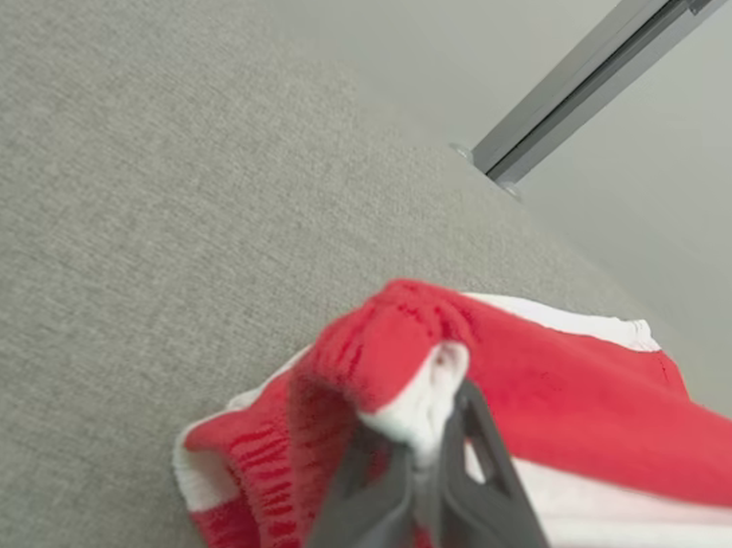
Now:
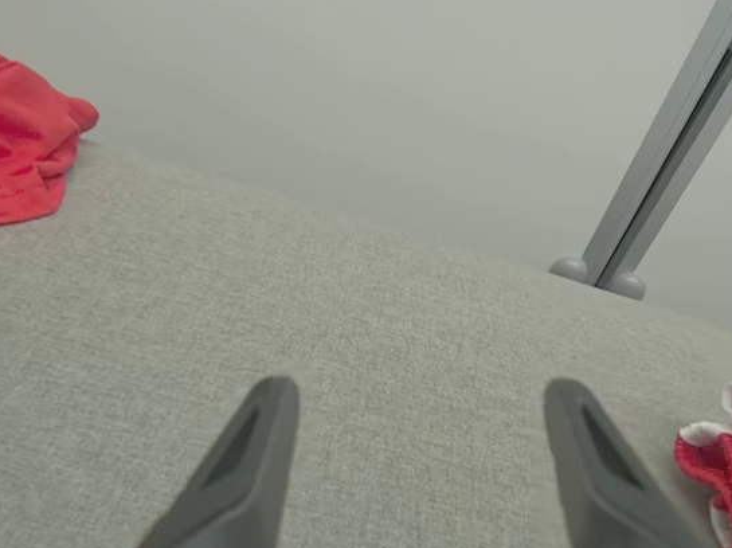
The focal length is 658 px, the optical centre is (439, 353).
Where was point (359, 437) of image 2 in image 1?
[179, 217]
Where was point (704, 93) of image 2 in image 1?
[646, 23]
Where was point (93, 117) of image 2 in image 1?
out of view
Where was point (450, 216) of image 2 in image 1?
[353, 52]
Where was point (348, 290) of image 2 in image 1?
[215, 56]
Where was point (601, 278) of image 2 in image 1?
[483, 177]
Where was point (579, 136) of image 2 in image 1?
[514, 16]
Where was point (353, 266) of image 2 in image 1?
[230, 35]
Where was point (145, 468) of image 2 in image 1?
out of view
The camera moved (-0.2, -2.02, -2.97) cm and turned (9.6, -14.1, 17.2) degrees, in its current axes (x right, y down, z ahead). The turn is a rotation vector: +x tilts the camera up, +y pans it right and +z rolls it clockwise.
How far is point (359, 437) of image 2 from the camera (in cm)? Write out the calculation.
In image 1: (179, 217)
Lens distortion: small
With the camera's turn undone = (179, 217) rotated by (-9.6, 14.1, -17.2) degrees = (343, 386)
Shift in y = 386 - 437 = -51 px
Pixels from centre = 386 - 353 = 33 px
Depth = (focal length * move down - pixels from centre * move ahead) / shift = (658 * (-2.02) - 33 * (-2.97)) / (-51) = (-1329.16 - (-98.01)) / (-51) = -1231.15 / (-51) = 24.1 cm
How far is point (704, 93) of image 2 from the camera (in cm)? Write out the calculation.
In image 1: (646, 23)
Lens distortion: small
With the camera's turn undone = (646, 23) rotated by (-9.6, 14.1, -17.2) degrees = (718, 57)
Shift in y = 57 - 93 = -36 px
Pixels from centre = 57 - 353 = -296 px
Depth = (focal length * move down - pixels from centre * move ahead) / shift = (658 * (-2.02) - (-296) * (-2.97)) / (-36) = (-1329.16 - 879.12) / (-36) = -2208.28 / (-36) = 61.3 cm
